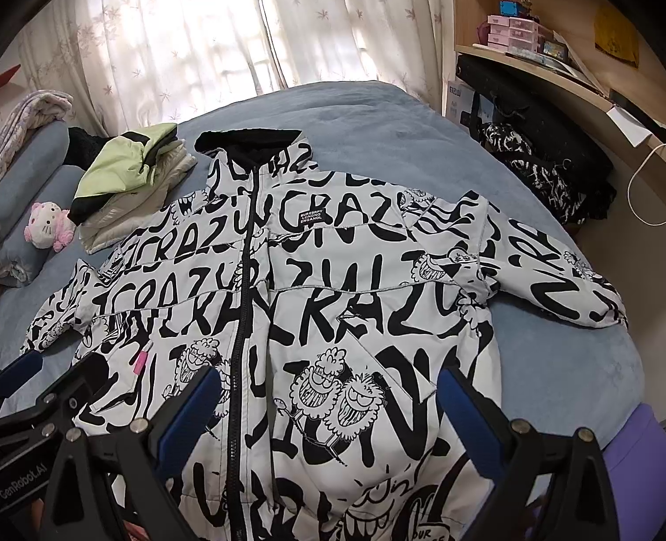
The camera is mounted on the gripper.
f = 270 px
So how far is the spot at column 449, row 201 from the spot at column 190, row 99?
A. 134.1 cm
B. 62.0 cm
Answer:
A
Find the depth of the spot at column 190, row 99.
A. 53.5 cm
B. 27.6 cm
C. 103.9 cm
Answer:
C
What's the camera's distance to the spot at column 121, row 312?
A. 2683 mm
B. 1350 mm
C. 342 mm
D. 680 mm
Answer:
C
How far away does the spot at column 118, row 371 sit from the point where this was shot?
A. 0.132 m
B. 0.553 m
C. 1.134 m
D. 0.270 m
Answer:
D
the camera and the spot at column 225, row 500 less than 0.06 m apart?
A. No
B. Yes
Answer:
A
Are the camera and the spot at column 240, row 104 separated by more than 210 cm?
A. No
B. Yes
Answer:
A
